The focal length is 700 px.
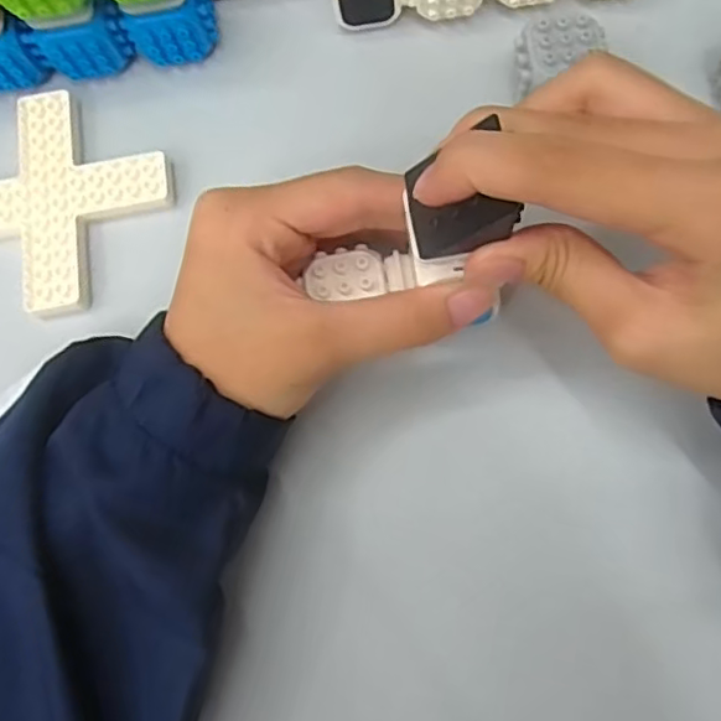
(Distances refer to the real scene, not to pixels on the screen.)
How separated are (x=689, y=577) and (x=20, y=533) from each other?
228mm

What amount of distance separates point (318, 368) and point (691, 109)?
0.441 ft

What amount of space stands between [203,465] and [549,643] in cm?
14.0

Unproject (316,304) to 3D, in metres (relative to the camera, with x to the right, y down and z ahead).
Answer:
(-0.014, -0.018, 0.228)

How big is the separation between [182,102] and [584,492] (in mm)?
247

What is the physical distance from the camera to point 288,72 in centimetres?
32.7

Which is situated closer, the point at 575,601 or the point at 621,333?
the point at 621,333

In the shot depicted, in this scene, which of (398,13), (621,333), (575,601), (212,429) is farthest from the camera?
(398,13)

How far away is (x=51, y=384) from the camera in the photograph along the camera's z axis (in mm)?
265

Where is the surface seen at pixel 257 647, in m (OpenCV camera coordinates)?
(-0.037, 0.105, 0.269)

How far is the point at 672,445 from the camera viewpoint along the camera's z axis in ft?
0.87

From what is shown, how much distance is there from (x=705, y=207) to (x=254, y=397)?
144 millimetres

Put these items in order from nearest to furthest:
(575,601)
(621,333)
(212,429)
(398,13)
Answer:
1. (621,333)
2. (212,429)
3. (575,601)
4. (398,13)

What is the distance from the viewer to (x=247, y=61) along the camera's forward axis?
32.9cm

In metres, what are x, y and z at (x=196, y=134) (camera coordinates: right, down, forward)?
(-0.075, -0.104, 0.323)

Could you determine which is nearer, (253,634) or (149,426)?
(149,426)

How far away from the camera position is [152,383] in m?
0.23

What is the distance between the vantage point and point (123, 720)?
22.8 centimetres

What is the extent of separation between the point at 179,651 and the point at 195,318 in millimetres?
103

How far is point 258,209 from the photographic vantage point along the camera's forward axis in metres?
0.22

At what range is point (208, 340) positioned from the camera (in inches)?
9.06

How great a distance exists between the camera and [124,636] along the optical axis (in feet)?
0.75

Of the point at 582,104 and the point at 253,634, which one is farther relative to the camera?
the point at 253,634
